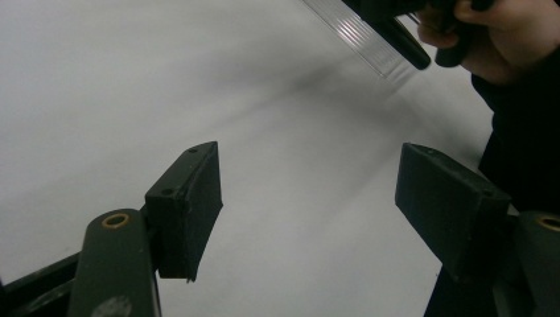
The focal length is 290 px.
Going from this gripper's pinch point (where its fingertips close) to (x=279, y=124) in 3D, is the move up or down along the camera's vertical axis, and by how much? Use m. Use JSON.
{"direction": "up", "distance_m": 0.031}

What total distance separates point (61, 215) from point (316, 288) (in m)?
0.154

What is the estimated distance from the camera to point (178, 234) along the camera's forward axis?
0.227 ft

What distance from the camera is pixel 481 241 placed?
7.0cm

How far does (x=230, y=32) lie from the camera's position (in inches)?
11.09

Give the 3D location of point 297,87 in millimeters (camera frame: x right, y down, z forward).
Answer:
(17, -69, 281)

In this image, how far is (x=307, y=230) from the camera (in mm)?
206

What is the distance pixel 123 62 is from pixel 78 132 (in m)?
0.068

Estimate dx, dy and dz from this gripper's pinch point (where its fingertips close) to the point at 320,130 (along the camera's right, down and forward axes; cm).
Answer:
(2.7, -2.8, 15.2)

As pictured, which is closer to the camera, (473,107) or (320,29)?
(320,29)

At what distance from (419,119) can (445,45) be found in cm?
11.5

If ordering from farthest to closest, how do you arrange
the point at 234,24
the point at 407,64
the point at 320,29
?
1. the point at 407,64
2. the point at 320,29
3. the point at 234,24

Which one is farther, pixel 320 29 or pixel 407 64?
pixel 407 64

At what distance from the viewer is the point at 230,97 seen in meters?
0.239

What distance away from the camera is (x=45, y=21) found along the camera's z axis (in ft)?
0.664

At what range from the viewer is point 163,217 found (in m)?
0.068

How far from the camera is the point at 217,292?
16.2 cm

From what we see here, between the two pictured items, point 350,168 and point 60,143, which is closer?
point 60,143

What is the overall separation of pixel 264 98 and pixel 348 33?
0.633ft

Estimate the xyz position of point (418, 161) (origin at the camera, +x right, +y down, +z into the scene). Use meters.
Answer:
(0.045, 0.001, 0.093)

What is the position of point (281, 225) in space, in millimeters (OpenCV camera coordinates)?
(1, 46, 200)

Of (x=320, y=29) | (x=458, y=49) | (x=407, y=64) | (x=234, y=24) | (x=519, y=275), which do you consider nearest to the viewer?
(x=519, y=275)

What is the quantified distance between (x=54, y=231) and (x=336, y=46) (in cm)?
32.4

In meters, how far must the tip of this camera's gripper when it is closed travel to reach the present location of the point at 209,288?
0.100

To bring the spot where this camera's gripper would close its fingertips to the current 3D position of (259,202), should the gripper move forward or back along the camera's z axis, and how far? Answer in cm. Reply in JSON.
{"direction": "forward", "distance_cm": 9.0}

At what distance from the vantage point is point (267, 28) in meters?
0.311

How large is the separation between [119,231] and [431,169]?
3.38 inches
